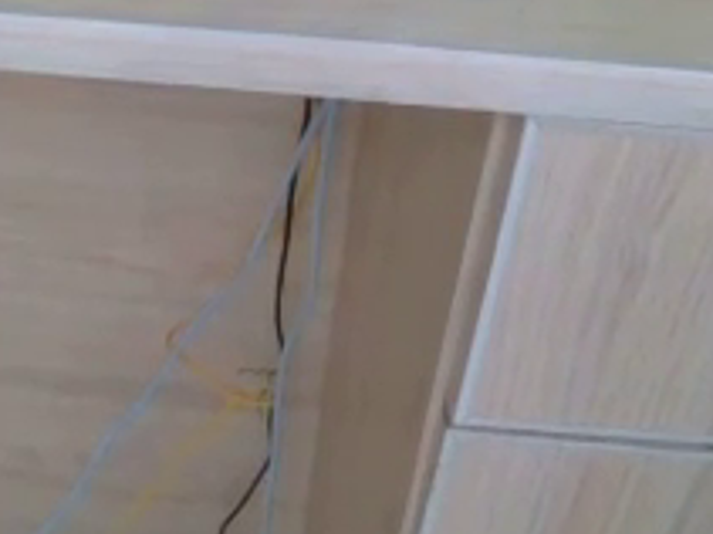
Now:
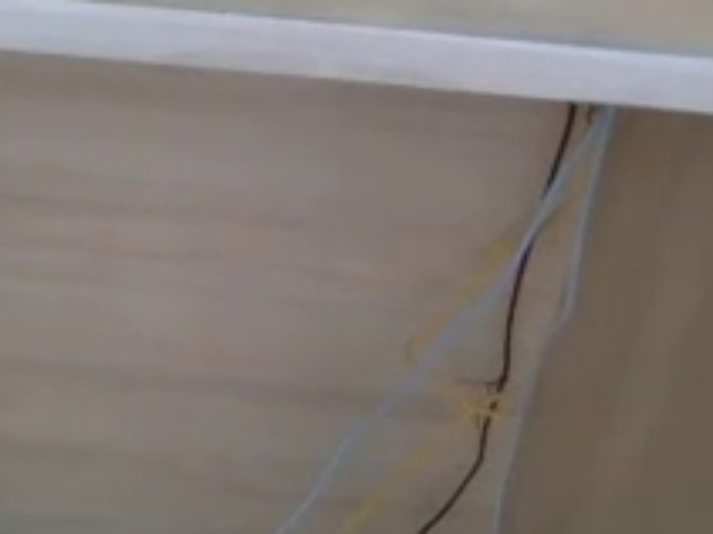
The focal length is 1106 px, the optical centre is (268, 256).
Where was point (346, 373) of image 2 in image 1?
[128, 362]
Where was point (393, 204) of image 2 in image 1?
[146, 189]
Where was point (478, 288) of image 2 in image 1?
[244, 276]
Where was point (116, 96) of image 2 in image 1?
out of view
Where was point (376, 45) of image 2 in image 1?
out of view
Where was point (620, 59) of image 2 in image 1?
out of view
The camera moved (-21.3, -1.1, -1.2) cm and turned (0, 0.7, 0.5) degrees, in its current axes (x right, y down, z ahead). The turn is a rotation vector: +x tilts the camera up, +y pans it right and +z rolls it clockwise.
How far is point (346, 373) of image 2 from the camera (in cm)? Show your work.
In image 1: (128, 362)
Lens distortion: small
With the camera's turn undone = (128, 362) rotated by (0, -0.7, -0.5) degrees = (115, 363)
Shift in x = 115 − 346 = -231 px
Pixels from centre = 115 − 268 = -153 px
Depth = (focal length × move right − pixels from centre × move ahead) ÷ shift = (1106 × (-21.3) − (-153) × (-1.2)) ÷ (-231) = (-23557.8 − 183.6) ÷ (-231) = -23741.4 ÷ (-231) = 102.8 cm
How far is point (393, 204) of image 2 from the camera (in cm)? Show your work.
In image 1: (146, 189)
Lens distortion: small
With the camera's turn undone = (146, 189) rotated by (0, -0.7, -0.5) degrees = (132, 190)
Shift in x = 132 − 393 = -261 px
Pixels from centre = 132 − 268 = -136 px
Depth = (focal length × move right − pixels from centre × move ahead) ÷ shift = (1106 × (-21.3) − (-136) × (-1.2)) ÷ (-261) = (-23557.8 − 163.2) ÷ (-261) = -23721 ÷ (-261) = 90.9 cm
